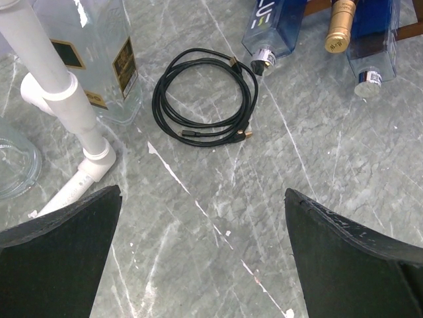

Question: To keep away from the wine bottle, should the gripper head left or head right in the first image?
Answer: left

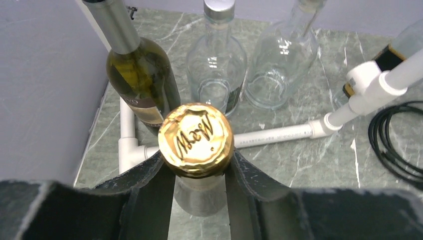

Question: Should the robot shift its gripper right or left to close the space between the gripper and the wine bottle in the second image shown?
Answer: left

